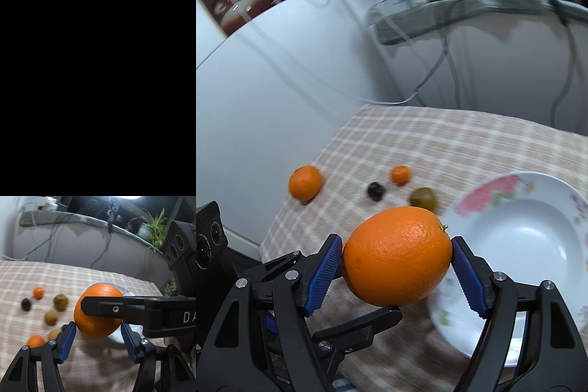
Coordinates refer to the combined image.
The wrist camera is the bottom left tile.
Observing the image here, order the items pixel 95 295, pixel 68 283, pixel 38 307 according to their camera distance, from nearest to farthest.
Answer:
pixel 95 295
pixel 38 307
pixel 68 283

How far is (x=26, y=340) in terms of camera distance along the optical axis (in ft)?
0.40

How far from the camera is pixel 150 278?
68.6 cm

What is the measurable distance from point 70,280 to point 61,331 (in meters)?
0.17

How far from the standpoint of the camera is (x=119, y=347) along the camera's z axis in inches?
6.90

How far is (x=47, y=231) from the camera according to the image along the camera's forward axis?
343mm

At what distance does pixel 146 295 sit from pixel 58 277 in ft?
1.15

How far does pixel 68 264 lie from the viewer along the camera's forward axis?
49.8cm

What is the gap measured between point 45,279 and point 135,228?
2.221 ft

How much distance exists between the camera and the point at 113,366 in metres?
0.14

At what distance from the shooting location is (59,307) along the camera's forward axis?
18.8cm

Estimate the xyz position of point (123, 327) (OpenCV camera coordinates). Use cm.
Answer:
(3.0, 3.8, 10.6)

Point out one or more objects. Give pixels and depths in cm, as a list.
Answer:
- potted plant [151,229]: 43.9 cm

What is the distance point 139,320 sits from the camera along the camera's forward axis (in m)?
0.05

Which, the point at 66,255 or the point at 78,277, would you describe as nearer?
the point at 78,277

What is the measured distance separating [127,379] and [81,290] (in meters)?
0.25

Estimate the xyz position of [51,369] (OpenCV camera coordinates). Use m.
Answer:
(-0.031, 0.049, 0.044)

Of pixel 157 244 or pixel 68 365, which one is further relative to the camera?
pixel 157 244
